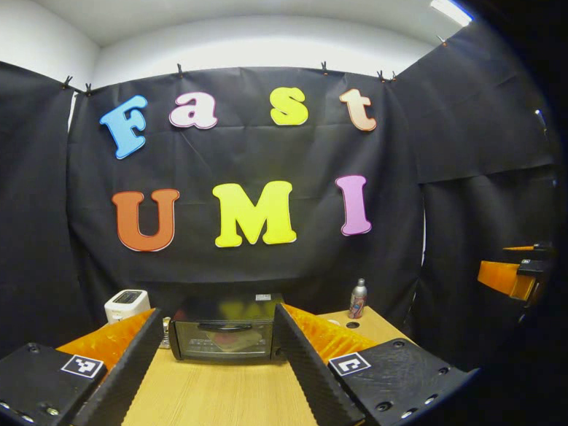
- If I'm looking through this camera, how far away is the white toaster at (125, 304)? Answer in a sentence.
- Looking through the camera, the white toaster at (125, 304) is about 57.1 cm away.
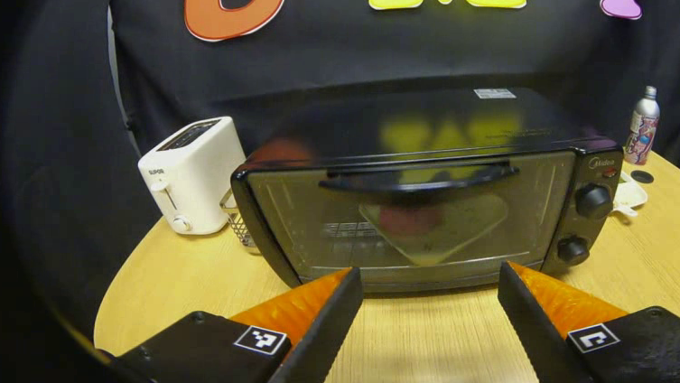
- If I'm looking through this camera, how far away is the square black-and-white marker tag at (260, 340)? Answer in a sentence.
- Looking through the camera, the square black-and-white marker tag at (260, 340) is about 8.4 cm away.
